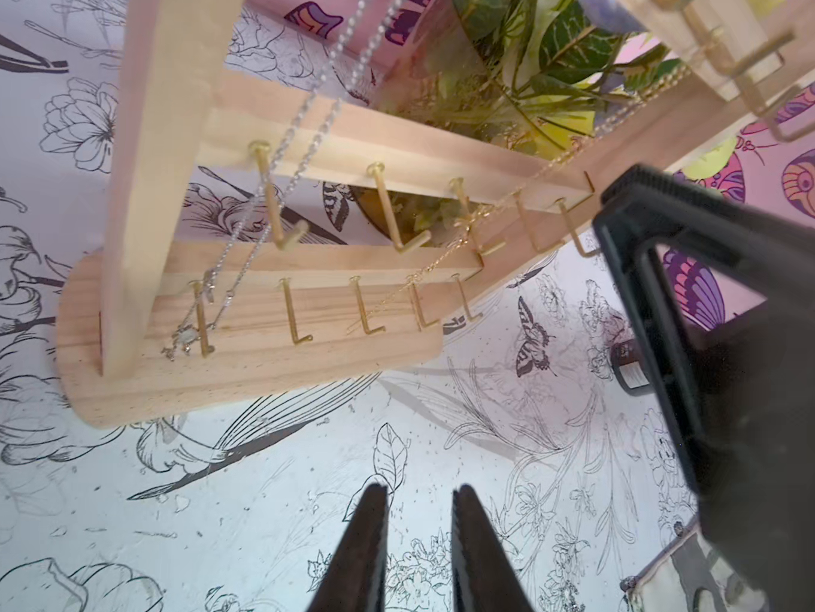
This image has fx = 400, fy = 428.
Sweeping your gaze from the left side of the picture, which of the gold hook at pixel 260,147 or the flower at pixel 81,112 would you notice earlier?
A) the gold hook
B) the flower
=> B)
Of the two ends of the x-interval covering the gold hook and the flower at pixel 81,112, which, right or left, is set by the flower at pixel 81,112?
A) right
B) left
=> B)
